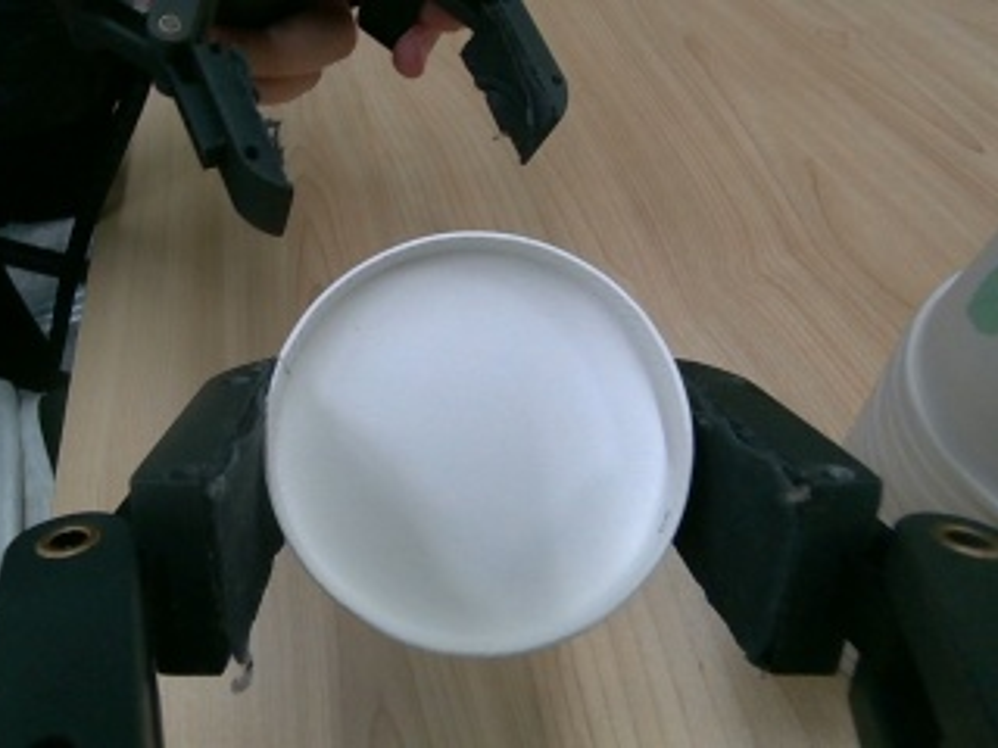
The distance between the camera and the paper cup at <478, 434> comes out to nine centimetres.
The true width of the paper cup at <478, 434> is five centimetres.
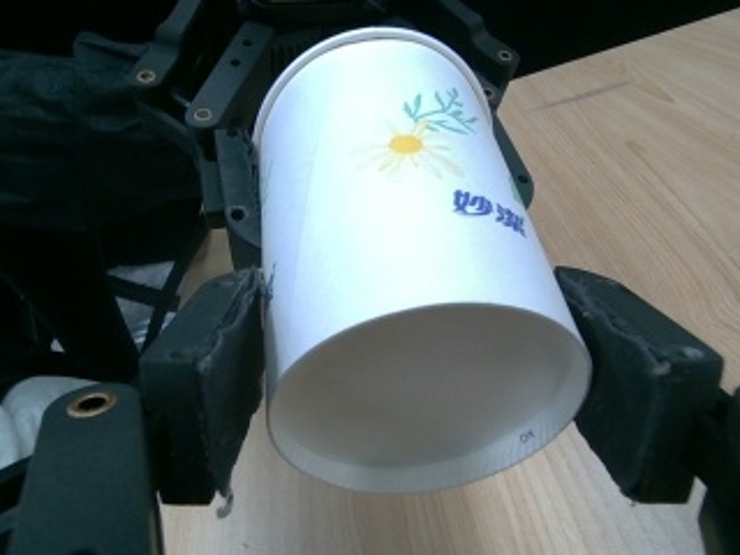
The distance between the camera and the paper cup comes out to eight centimetres.
